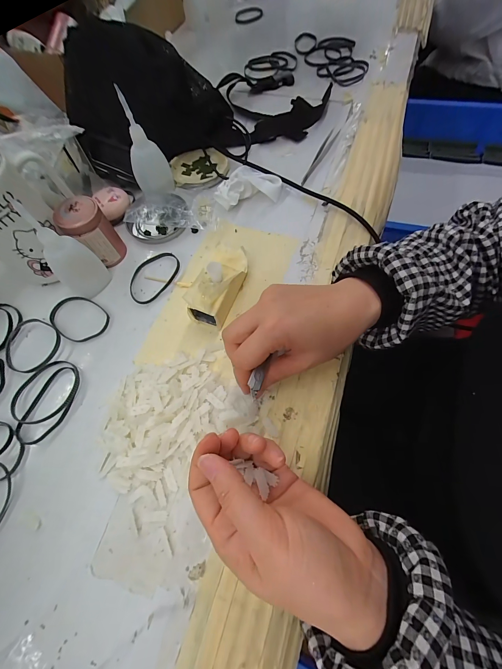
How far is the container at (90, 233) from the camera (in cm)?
30.6
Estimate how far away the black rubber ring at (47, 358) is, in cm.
28.7
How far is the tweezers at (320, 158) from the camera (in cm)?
38.1
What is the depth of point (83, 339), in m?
0.294
